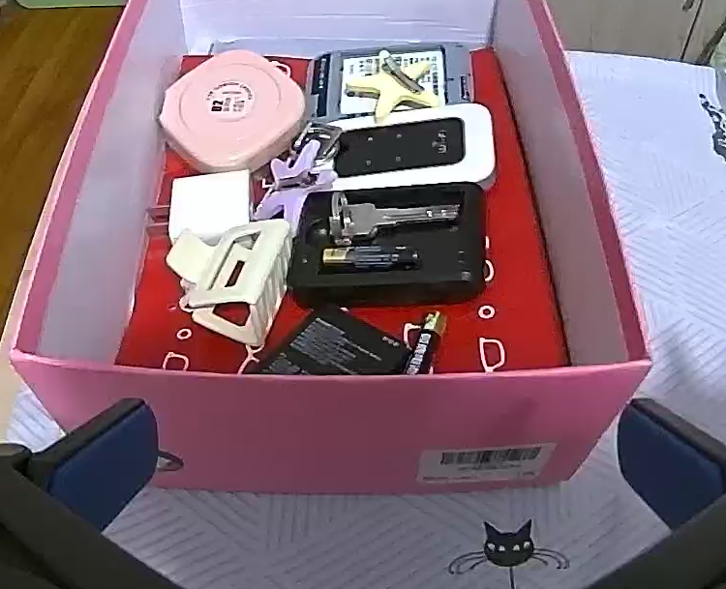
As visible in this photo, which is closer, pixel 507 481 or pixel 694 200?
pixel 507 481

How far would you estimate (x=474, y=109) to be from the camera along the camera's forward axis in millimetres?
379

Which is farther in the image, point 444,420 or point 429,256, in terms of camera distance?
point 429,256

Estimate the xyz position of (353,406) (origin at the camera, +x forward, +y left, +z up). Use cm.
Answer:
(22.6, 0.3, -3.5)

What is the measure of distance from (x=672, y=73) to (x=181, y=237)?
36.2cm

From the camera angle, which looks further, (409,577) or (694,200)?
(694,200)

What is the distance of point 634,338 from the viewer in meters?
0.226

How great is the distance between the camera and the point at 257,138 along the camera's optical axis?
1.220ft

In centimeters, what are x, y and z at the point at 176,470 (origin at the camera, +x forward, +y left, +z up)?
(27.8, 7.5, -7.1)

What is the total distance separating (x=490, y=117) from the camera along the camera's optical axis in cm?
37.5

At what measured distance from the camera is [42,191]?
1.380 meters

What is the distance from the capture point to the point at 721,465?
9.6cm

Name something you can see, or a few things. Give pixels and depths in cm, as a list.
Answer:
- round pink case (229,110): 38.0 cm
- pink box (331,415): 23.1 cm
- small battery (370,257): 32.8 cm
- white cube charger (207,212): 35.2 cm
- key (394,217): 34.4 cm
- barcode label (491,463): 27.2 cm

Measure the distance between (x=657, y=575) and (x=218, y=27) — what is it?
0.432 meters

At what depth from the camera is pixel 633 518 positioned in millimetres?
293

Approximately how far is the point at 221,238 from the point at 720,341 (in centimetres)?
26.2

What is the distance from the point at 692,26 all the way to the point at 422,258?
127.5 centimetres

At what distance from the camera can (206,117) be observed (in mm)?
378
